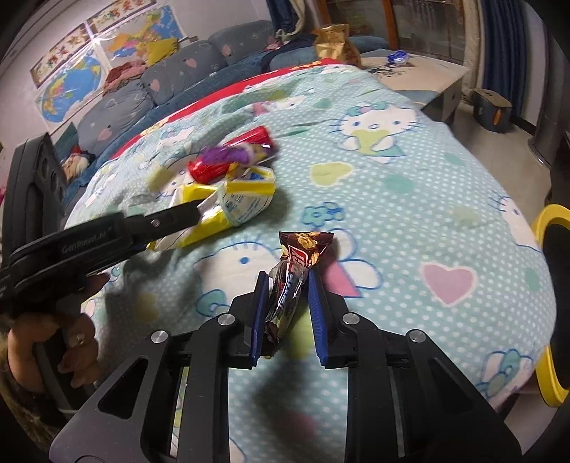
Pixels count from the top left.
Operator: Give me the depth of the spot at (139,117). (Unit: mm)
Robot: ~1705 mm
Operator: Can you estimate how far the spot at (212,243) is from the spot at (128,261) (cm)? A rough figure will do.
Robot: ~11 cm
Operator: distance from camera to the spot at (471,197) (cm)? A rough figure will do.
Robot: ~12 cm
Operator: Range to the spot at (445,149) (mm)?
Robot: ~157 mm
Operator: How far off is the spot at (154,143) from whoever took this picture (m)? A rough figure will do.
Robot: ~0.38 m
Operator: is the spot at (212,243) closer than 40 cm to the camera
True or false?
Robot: true
